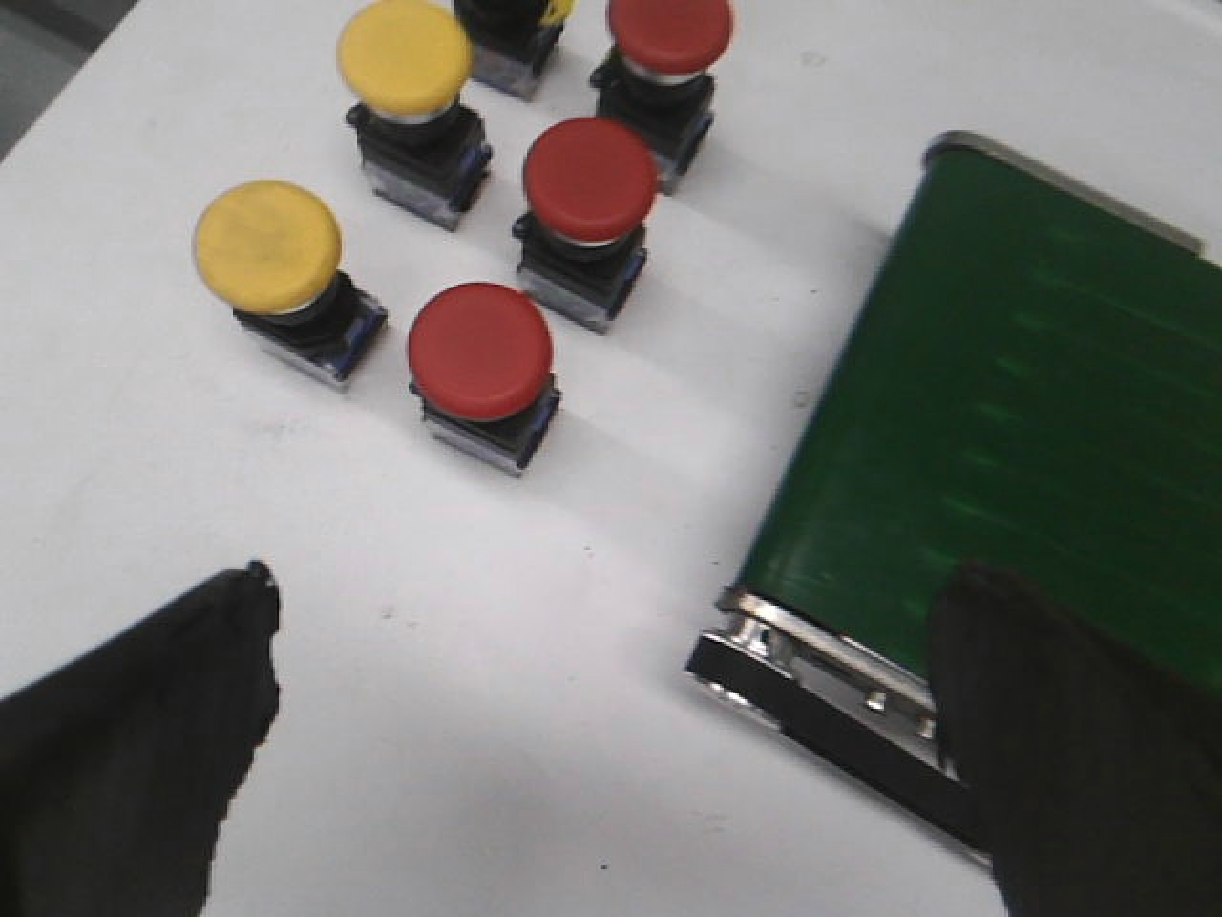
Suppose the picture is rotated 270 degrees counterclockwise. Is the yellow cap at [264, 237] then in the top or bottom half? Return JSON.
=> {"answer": "top"}
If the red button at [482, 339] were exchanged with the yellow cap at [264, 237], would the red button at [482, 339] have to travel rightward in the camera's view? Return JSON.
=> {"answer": "no"}
